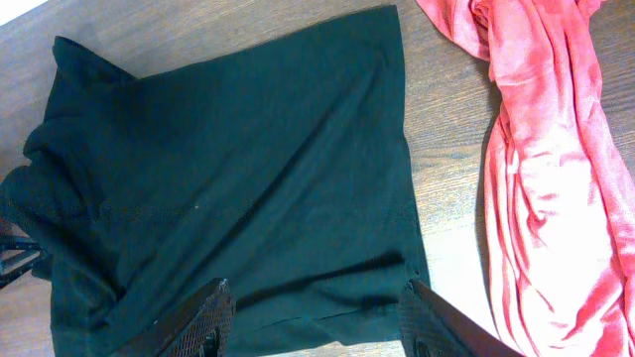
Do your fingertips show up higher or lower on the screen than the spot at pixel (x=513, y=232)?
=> Lower
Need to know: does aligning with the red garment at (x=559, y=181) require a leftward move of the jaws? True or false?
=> False
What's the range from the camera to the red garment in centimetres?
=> 32.1 cm
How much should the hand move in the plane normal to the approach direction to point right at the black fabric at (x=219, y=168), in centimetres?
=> Left by 12.8 cm and down by 9.4 cm
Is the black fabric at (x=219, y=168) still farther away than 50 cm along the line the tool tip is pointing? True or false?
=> False
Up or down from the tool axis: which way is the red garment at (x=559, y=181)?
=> Down
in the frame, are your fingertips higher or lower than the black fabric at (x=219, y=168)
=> Lower
